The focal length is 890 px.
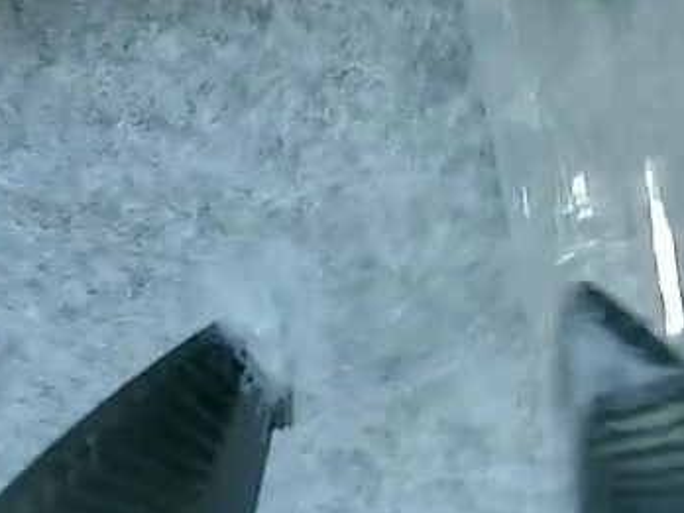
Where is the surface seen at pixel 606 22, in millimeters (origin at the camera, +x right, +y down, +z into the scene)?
(53, -46, 175)

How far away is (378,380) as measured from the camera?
0.673 ft

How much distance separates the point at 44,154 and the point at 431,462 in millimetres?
113

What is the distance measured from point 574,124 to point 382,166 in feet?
0.13

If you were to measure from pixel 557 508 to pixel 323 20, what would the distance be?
128 millimetres

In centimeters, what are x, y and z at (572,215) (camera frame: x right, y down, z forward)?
(4.9, -0.9, 19.0)

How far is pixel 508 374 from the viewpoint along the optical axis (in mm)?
204

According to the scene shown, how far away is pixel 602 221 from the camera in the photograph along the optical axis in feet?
0.62

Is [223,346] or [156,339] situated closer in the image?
[223,346]

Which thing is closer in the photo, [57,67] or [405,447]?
[57,67]

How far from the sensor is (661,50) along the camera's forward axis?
0.18m

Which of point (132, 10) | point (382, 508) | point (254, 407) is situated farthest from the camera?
point (382, 508)

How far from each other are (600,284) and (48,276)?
121 millimetres

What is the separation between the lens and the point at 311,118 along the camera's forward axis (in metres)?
0.18

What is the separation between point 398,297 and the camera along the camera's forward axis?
0.647 feet

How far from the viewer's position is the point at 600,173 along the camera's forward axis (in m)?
0.19

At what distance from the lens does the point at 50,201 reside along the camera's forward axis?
0.620 feet
